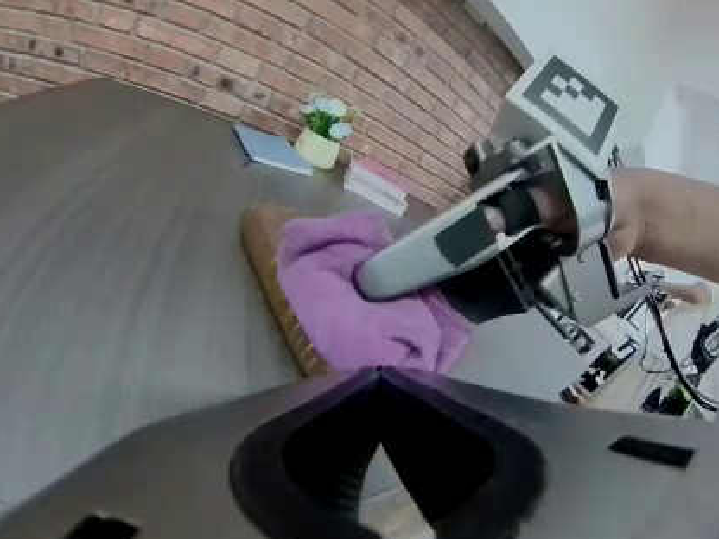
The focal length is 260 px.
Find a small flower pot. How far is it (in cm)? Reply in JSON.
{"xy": [320, 151], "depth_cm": 63.8}
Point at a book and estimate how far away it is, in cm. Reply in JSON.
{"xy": [270, 151], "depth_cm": 54.1}
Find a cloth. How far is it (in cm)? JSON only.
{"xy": [415, 330], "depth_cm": 12.8}
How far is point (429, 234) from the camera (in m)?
0.128
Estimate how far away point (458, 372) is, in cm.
26.2
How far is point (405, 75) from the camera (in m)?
0.738
